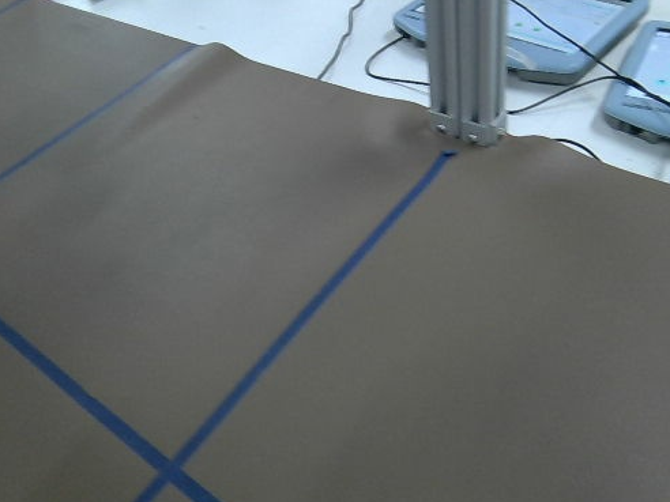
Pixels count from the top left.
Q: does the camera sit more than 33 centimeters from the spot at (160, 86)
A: Yep.
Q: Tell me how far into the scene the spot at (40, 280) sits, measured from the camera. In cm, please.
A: 55 centimeters.
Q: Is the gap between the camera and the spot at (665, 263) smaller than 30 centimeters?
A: Nope.
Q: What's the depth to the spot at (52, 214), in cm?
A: 61 centimeters.
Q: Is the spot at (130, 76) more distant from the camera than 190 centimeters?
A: Nope.
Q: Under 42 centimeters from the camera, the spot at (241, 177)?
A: Nope.
